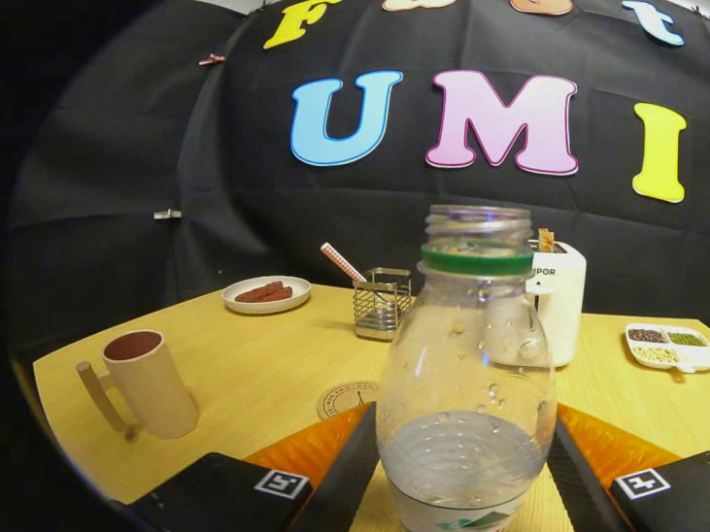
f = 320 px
In this image, the depth of the spot at pixel column 417, row 479 is roughly 8.8 cm.
Taking depth into account, the wooden table seen at column 266, row 377 and the round coaster seen at column 344, row 398 are 11.7 cm apart.
The extra depth of the wooden table seen at column 266, row 377 over the round coaster seen at column 344, row 398 is 6.0 cm.
The picture puts the white toaster seen at column 559, row 314 at a depth of 30.3 cm.
The estimated distance from the spot at pixel column 407, row 424 to the spot at pixel column 270, row 150 is 94.4 cm.
The distance from the camera to the spot at pixel column 270, row 150 is 87.5 cm.
The actual distance between the spot at pixel column 417, row 479 and the spot at pixel column 254, row 401 is close to 27.5 cm.
